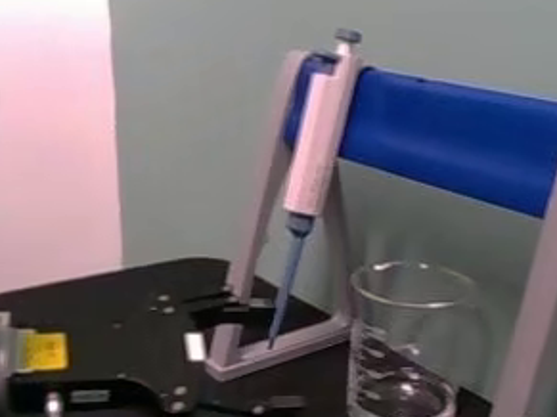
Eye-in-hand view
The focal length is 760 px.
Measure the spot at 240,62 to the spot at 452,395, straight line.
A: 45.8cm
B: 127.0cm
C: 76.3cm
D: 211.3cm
A
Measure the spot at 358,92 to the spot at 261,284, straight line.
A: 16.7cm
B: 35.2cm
B
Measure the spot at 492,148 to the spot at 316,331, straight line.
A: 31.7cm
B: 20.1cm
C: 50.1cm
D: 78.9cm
A
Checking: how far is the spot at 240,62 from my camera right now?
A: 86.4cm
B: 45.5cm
A
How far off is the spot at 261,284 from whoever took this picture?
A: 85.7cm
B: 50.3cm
A
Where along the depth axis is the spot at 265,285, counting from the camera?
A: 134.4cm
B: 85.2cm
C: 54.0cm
B
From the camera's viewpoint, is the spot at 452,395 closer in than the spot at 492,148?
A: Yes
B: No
B
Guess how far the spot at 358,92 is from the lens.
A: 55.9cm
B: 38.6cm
A
